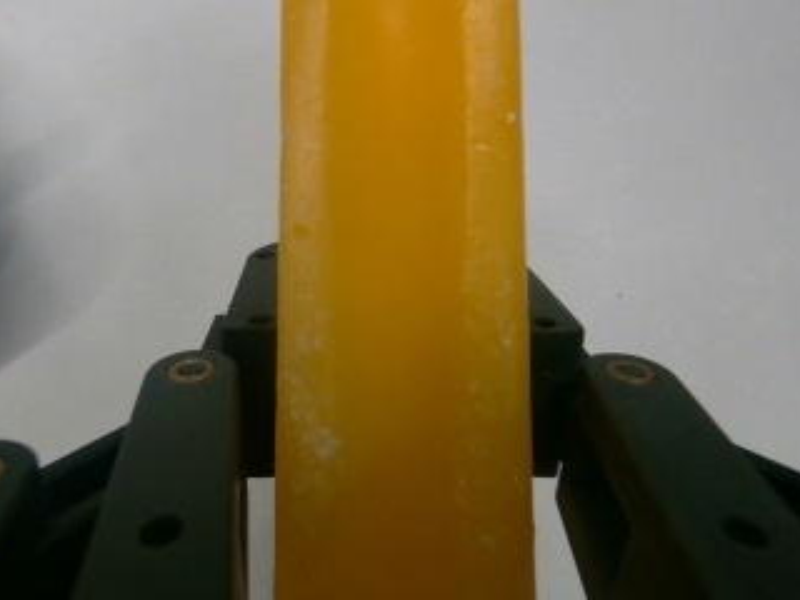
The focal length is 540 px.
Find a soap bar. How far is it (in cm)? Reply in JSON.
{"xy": [401, 418], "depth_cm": 7.0}
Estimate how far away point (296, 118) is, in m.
0.074
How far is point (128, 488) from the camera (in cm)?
5.7
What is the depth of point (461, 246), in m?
0.071
